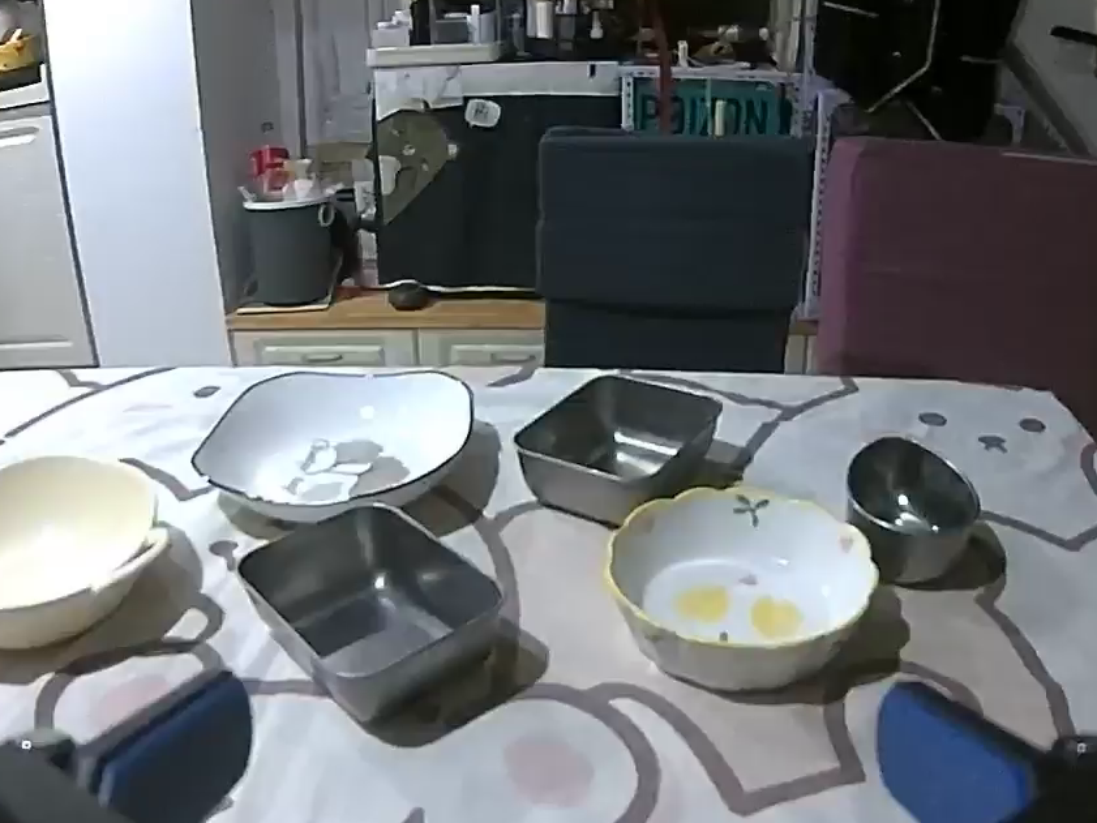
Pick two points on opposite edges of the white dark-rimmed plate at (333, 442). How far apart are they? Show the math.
True span ~ 18.2 cm
Edges: (196, 449), (466, 449)
Apparent span = 466 - 196 = 270 px
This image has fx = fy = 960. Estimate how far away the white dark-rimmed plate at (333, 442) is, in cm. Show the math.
Distance = focal length * true span / apparent span = 960 * 18.2 / 270 = 64.7 cm
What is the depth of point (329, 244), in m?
2.364
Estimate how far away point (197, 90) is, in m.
2.072
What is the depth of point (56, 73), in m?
2.041
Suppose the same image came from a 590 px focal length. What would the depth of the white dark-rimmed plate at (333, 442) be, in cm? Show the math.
Distance = focal length * true span / apparent span = 590 * 18.2 / 270 = 39.8 cm
